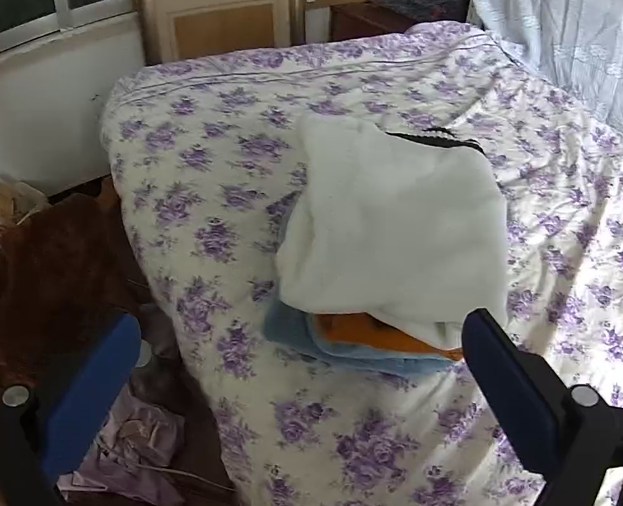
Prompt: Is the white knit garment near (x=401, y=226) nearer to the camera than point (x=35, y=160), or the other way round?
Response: The white knit garment near (x=401, y=226).

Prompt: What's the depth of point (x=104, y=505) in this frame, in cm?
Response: 44.1 cm.

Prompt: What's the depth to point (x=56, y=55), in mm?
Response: 1012 mm.

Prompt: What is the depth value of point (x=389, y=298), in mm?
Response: 241 mm.

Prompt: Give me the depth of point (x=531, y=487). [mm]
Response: 231 mm.

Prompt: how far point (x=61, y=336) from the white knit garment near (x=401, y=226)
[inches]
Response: 19.9 in.

